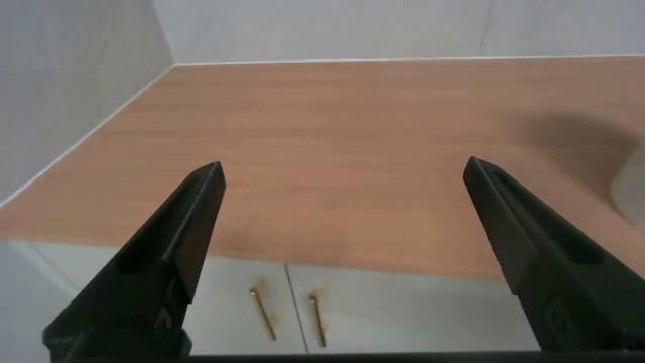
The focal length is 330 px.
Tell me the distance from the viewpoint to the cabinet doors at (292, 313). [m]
0.483

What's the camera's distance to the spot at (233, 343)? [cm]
63.6

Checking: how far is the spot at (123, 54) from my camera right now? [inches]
28.7

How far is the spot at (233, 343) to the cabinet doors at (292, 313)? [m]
0.235

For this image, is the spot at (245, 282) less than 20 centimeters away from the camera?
no

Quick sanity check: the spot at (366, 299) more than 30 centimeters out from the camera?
yes

